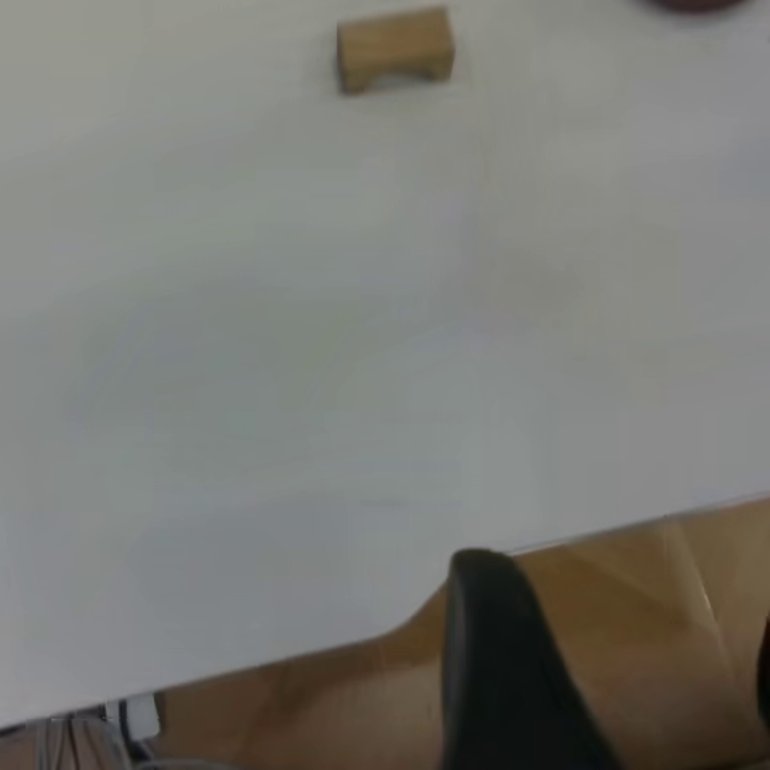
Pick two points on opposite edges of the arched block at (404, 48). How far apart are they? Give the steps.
Physical size ≈ 6.4 cm
Edge pixels: (337, 59), (452, 41)
Size in the image = √((452 - 337)² + (59 - 41)²) = 116 px
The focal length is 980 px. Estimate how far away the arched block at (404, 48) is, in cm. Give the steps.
Distance = focal length · physical size / size in the image = 980 · 6.4 / 116 = 54.1 cm
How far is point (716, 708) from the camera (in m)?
1.224
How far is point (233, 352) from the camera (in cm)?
53.2
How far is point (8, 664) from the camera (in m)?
0.485
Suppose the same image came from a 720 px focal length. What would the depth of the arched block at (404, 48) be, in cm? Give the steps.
Distance = focal length · physical size / size in the image = 720 · 6.4 / 116 = 39.7 cm
